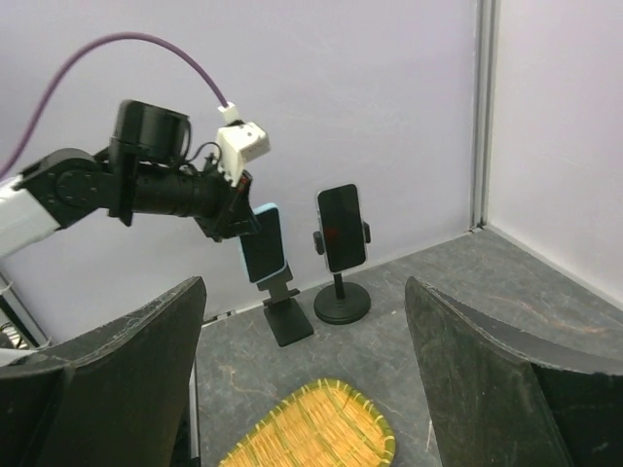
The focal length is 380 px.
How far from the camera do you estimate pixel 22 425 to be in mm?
56

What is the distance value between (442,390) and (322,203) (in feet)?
1.641

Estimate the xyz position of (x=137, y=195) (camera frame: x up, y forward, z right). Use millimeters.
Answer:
(42, 405, -184)

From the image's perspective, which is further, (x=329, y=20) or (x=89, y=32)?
(x=329, y=20)

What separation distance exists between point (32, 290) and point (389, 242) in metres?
0.765

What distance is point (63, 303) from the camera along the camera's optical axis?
0.758 m

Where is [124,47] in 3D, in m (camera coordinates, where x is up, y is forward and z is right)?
(0.300, 0.603, -0.297)

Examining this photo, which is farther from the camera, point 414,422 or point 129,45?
point 129,45

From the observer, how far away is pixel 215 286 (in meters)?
0.844

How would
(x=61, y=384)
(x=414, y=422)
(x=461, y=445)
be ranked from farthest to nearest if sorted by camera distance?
(x=414, y=422), (x=461, y=445), (x=61, y=384)

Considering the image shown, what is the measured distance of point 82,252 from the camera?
72.6cm

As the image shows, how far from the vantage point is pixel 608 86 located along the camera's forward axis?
577 millimetres

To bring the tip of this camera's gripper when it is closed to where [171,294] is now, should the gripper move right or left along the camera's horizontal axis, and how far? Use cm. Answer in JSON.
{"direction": "left", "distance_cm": 4.3}

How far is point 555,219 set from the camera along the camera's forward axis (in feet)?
2.437

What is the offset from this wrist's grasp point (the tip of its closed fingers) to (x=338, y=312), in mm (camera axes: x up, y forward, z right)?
(-127, 569, 56)

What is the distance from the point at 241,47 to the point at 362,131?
0.284 metres

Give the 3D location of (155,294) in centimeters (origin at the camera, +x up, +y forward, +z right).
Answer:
(-12.8, 80.9, -33.0)

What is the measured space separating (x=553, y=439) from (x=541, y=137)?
2.627 feet

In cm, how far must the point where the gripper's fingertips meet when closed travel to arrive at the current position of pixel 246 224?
40.4

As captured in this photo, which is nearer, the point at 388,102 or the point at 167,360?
the point at 167,360

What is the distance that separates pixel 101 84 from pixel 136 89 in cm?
5.3

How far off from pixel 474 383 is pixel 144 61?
69.3cm

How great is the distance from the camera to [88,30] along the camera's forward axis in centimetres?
58.0

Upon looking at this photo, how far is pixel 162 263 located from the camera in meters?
0.782

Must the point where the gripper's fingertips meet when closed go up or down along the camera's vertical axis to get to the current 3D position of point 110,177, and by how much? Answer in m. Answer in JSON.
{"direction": "up", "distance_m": 0.078}

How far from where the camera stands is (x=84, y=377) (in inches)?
2.73

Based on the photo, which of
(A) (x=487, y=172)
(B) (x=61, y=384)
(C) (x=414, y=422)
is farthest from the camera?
(A) (x=487, y=172)
